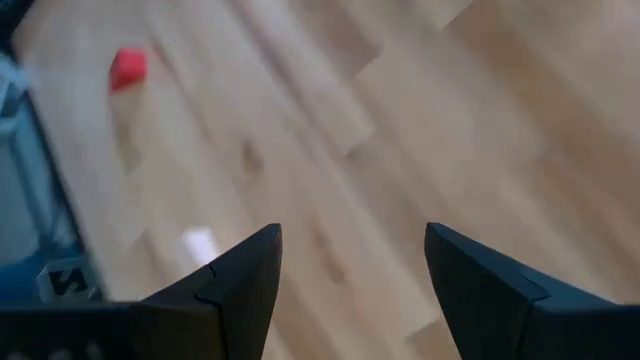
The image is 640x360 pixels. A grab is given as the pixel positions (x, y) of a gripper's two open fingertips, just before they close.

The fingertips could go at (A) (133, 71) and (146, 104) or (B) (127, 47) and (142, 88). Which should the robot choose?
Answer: B

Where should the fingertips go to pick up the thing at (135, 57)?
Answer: [[130, 47], [136, 89]]

